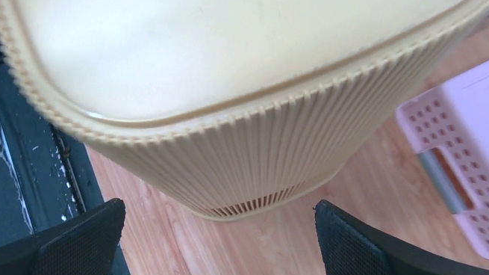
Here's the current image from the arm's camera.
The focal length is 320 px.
how far sideways is the pink basket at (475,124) from the tool tip
Report lengths in millimetres. Leave out the unit. Use signs: + is right.
Answer: 246
Range to the pink basket in millimetres? Leave out the unit.
Answer: 314
